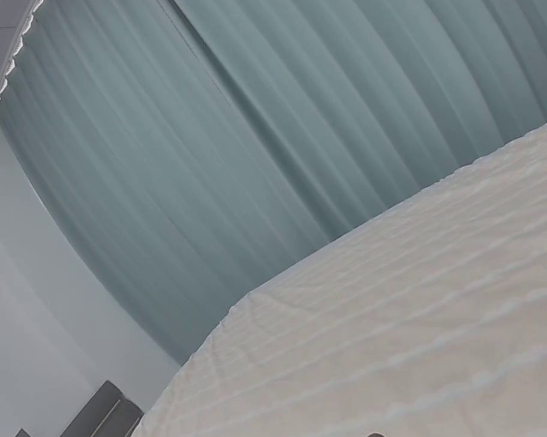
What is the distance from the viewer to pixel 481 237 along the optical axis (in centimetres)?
40.4

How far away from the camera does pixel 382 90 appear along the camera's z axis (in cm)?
123.6

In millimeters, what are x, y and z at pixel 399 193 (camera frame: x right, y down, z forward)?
(538, -127, 1311)

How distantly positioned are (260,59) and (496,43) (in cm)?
98.6

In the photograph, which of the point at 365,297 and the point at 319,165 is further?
the point at 319,165

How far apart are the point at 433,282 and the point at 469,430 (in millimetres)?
254

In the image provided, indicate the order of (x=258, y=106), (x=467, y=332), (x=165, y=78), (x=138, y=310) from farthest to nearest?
(x=138, y=310) → (x=165, y=78) → (x=258, y=106) → (x=467, y=332)

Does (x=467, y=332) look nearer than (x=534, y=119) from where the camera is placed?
Yes

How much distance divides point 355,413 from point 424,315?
152 millimetres

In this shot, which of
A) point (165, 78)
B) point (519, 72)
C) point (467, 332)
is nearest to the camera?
point (467, 332)

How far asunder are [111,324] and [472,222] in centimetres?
246.2

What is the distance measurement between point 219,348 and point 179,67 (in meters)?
1.35

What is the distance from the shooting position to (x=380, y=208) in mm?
1365

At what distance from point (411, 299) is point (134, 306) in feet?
7.75

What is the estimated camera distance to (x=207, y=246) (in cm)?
185.1

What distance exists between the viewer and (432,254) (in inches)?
18.69

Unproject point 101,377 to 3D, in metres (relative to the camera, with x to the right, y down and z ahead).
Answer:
(-1.260, 0.980, 1.957)

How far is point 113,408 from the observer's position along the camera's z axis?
6.095 ft

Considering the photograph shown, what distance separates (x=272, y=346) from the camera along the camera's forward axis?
0.61m

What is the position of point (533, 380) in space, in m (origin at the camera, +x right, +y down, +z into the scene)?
(0.185, 0.112, 0.150)

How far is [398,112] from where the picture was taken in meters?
1.23

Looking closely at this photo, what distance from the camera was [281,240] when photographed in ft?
5.26
